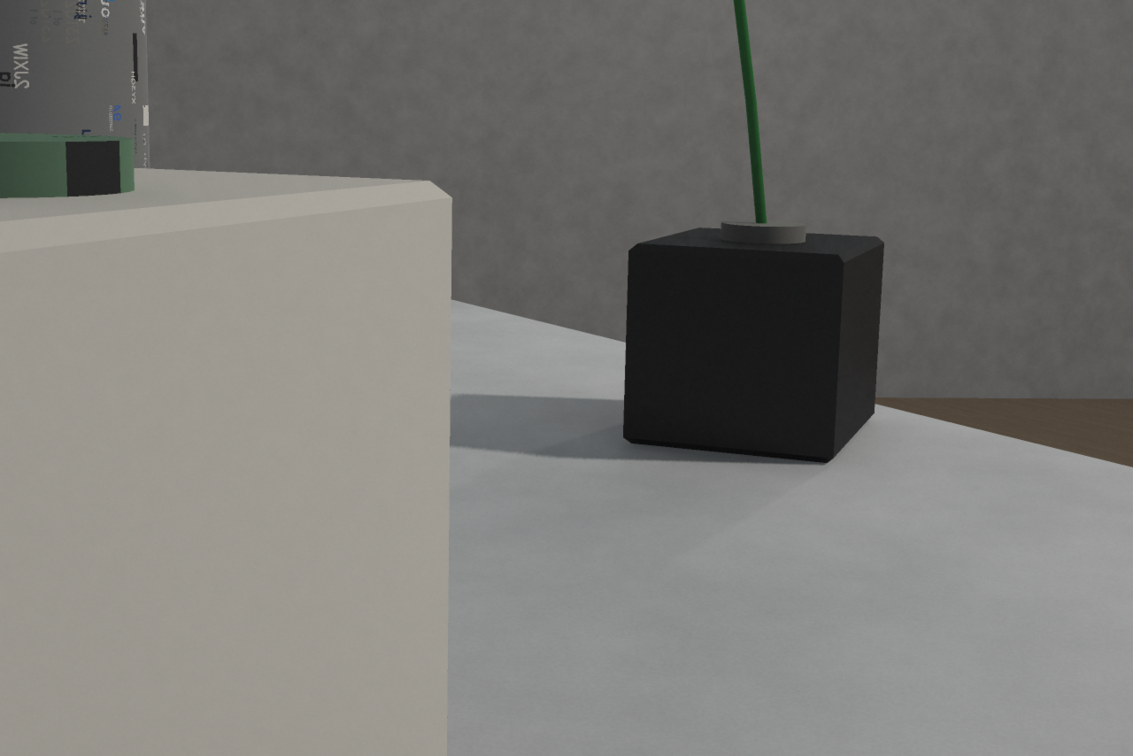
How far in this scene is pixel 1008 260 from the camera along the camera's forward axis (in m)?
4.195

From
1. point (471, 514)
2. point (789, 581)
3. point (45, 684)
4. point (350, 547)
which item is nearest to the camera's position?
point (45, 684)

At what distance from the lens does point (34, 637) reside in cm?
11.9

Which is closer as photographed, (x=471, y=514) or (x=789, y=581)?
(x=789, y=581)

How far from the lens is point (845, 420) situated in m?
0.449

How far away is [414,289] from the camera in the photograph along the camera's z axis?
0.178 metres

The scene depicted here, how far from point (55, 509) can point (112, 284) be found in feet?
0.061

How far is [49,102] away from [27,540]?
15.25 inches

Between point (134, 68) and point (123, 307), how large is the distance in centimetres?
40.0

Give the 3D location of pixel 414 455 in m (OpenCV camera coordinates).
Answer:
(-0.018, 0.009, 0.181)

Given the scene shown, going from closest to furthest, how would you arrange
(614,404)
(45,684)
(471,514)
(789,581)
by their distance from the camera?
(45,684) → (789,581) → (471,514) → (614,404)

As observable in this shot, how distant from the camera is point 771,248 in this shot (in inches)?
17.37

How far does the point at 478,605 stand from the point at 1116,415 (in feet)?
13.185

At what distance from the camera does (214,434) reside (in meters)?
0.141

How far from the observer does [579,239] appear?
4.082m

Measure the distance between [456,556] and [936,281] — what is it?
3990mm

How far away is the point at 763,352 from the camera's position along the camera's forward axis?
0.437 meters

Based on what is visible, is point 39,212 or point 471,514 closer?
point 39,212

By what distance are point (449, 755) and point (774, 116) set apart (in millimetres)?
3944

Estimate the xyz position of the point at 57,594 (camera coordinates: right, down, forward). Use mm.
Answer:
(-40, 17, 122)

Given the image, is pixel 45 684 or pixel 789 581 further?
pixel 789 581

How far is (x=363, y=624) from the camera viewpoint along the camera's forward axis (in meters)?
0.172

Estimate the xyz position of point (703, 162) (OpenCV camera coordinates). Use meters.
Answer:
(0.358, -0.565, 4.075)
